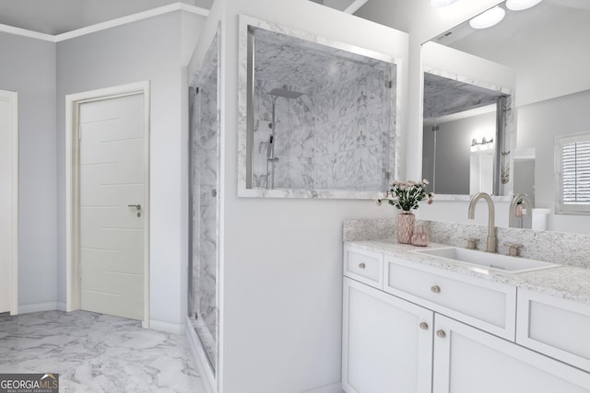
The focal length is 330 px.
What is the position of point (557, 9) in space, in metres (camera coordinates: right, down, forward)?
(1.17, -0.84, 1.48)

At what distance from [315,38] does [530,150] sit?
126 centimetres

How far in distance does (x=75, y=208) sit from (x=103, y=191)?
0.38 m

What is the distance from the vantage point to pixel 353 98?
9.81 ft

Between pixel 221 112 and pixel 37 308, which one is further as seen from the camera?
pixel 37 308

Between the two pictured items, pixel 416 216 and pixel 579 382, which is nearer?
pixel 579 382

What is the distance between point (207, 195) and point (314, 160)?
1.53 metres

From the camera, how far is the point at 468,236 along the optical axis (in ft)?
6.06

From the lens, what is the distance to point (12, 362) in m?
2.22

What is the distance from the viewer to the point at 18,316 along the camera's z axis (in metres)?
3.10

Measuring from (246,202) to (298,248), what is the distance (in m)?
0.40

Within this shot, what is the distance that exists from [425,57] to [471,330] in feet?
5.45

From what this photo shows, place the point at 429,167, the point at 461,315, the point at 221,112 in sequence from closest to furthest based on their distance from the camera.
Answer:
the point at 461,315, the point at 221,112, the point at 429,167

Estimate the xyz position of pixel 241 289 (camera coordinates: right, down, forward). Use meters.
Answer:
(-0.28, 0.48, 1.71)

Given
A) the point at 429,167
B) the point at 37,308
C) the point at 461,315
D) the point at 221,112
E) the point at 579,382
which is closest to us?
the point at 579,382

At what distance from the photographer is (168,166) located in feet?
9.25

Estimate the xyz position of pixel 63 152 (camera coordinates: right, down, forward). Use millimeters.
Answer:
(-2270, -433, 3234)

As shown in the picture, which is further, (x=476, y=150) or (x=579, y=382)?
(x=476, y=150)

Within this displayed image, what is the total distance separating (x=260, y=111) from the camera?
3510mm

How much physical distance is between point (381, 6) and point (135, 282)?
10.2ft

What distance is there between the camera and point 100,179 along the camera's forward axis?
10.3 ft

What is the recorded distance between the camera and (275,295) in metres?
1.79

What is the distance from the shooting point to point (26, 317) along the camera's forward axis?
120 inches
